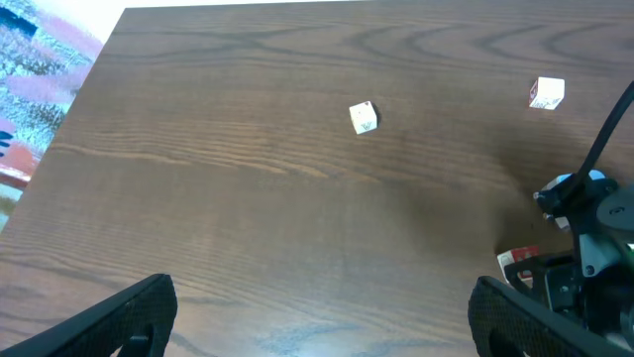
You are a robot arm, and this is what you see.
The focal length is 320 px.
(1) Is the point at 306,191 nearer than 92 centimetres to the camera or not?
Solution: yes
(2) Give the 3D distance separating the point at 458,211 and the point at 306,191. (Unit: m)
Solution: A straight line from the point at 458,211 to the point at 306,191 would be 0.198 metres long.
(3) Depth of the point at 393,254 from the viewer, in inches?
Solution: The point at 393,254 sits 15.6 inches from the camera.
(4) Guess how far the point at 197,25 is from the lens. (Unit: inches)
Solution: In camera coordinates, the point at 197,25 has a depth of 24.7 inches.
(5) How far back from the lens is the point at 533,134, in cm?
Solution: The range from the camera to the point at 533,134 is 42.4 centimetres.
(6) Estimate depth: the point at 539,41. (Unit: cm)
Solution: Looking through the camera, the point at 539,41 is about 47.9 centimetres away.
